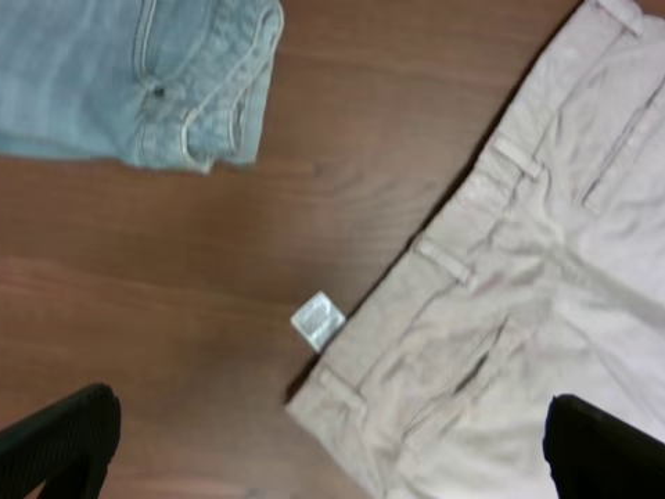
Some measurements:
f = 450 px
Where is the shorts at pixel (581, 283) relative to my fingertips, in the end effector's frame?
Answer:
right 21.2 centimeters / down 12.3 centimeters / forward 26.4 centimeters
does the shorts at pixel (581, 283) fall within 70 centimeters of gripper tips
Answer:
yes
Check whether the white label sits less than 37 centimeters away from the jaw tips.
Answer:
yes
